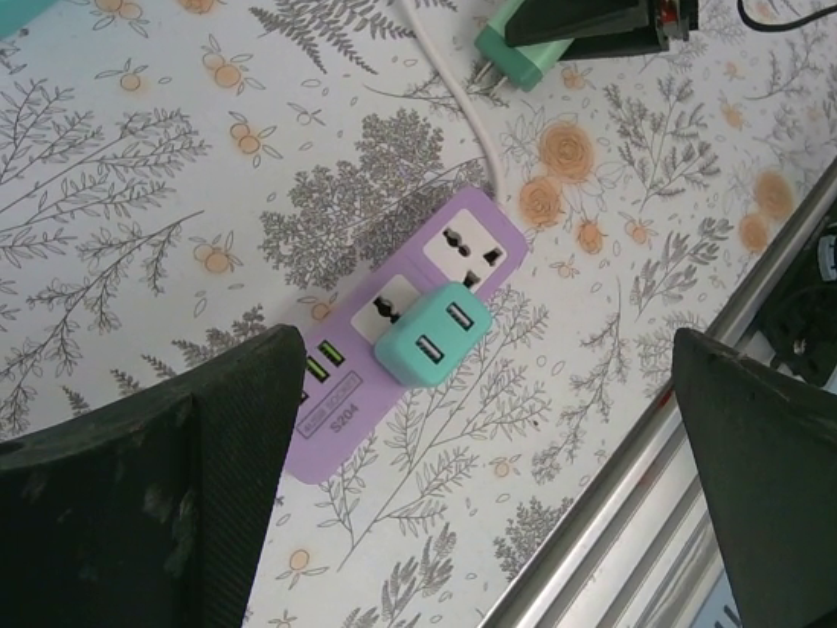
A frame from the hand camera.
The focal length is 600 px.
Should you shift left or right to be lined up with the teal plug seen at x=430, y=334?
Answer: left
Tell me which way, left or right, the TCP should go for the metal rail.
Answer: right
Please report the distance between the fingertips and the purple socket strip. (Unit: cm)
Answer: 13.3 centimeters
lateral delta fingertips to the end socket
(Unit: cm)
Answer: left: 0.5 centimeters
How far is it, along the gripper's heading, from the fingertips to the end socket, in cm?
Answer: 11.6 centimeters
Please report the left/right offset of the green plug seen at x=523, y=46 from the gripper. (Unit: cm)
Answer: right: 2.0 centimeters
